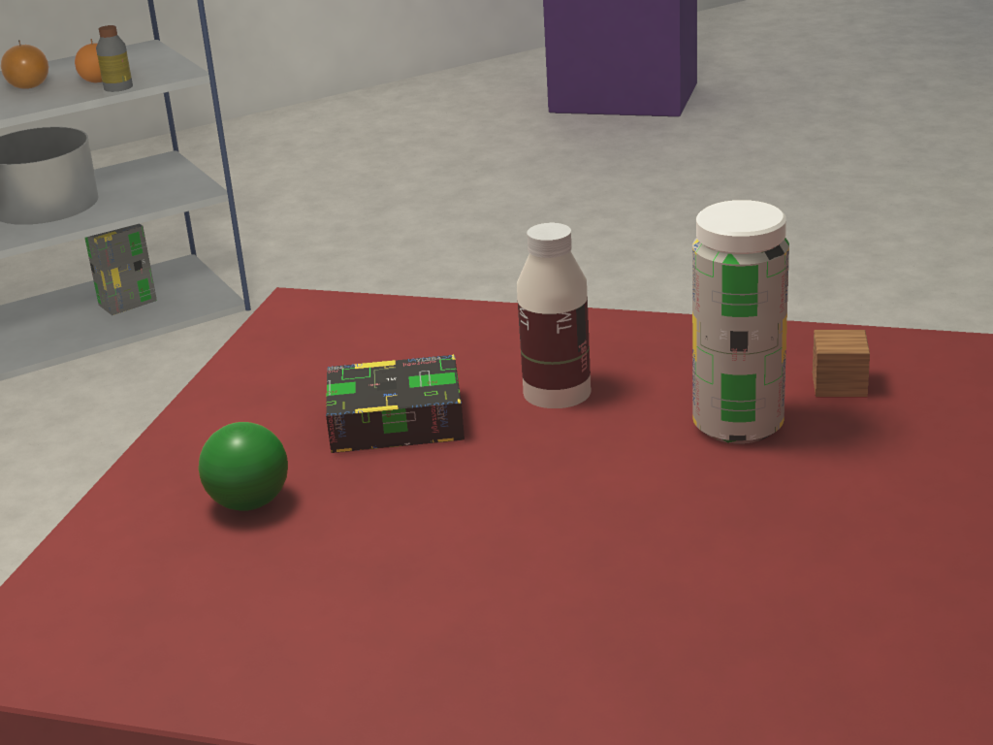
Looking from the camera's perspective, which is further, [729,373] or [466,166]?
[466,166]

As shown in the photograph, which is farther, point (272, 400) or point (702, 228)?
point (272, 400)

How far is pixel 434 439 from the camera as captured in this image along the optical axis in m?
1.041

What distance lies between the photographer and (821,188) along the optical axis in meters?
3.278

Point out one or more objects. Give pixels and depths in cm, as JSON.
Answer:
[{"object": "ball", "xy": [242, 466], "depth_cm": 94.8}, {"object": "block", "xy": [841, 363], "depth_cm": 105.0}]

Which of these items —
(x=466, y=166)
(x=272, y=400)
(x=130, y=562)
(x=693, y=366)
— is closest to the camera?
(x=130, y=562)

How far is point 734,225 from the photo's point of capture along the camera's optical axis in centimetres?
95.3

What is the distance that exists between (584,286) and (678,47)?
2.737m

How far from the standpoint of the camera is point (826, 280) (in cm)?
287.3

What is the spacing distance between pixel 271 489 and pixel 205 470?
0.043m

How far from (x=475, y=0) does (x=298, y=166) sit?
2.903 ft

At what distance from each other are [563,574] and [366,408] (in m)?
0.205

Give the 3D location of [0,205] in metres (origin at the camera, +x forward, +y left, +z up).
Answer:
(2.731, 0.890, 0.300)

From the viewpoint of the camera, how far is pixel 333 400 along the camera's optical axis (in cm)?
104.2

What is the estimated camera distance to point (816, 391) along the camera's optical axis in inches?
41.82

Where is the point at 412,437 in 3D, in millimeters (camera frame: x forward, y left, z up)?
(1039, 57, -45)

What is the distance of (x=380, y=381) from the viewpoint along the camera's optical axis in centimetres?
106.1

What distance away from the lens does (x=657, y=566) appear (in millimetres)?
900
